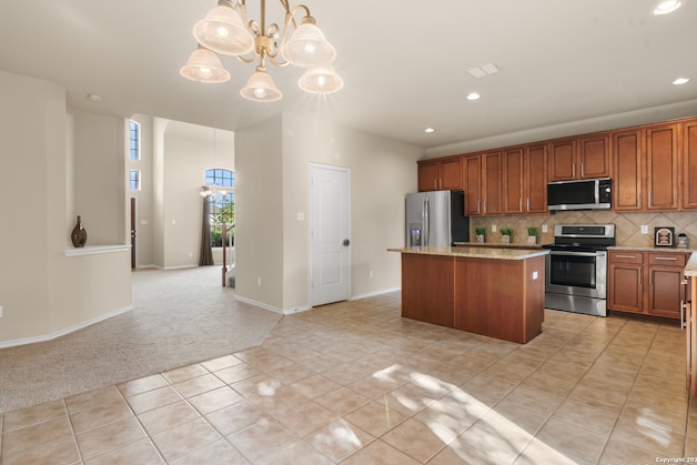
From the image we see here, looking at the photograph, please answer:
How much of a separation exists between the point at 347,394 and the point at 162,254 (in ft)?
29.4

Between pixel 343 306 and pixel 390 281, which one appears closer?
pixel 343 306

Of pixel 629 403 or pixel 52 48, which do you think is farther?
pixel 52 48

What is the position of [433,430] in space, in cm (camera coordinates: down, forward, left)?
(118, 205, -51)

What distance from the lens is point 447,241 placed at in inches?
237

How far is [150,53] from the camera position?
122 inches

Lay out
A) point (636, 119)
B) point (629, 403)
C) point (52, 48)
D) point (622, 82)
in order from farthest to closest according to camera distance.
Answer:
point (636, 119) → point (622, 82) → point (52, 48) → point (629, 403)

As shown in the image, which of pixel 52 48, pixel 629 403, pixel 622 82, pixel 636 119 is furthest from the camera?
pixel 636 119

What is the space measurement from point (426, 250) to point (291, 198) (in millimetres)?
1974

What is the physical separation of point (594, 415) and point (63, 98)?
5.75m

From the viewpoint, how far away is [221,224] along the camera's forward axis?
11103 millimetres

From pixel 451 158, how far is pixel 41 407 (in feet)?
20.6

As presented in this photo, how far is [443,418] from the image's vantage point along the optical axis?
2.17m

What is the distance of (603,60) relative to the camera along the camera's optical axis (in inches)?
130

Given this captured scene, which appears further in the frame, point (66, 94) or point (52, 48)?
point (66, 94)

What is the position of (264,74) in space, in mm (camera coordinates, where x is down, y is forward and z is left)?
(-977, 2140, 520)

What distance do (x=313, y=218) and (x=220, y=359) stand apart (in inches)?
97.0

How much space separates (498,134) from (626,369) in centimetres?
431

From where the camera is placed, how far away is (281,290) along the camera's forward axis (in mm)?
4764

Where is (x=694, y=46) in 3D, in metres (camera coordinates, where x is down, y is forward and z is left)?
(-1.63, 3.03, -3.02)

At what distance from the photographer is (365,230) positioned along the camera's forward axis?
5892mm

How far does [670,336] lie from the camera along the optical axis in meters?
3.77

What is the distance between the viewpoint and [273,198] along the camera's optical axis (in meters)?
4.87
